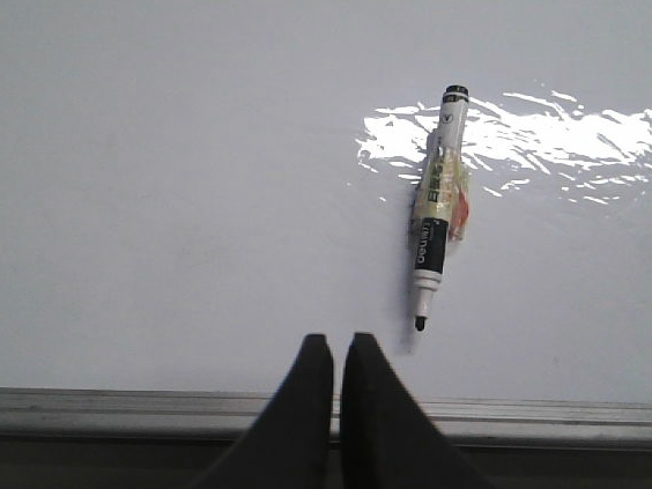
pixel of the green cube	Not in view.
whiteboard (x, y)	145,165
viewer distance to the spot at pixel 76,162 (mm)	325
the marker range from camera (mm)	296
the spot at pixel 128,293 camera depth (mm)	303
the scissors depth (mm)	Not in this picture.
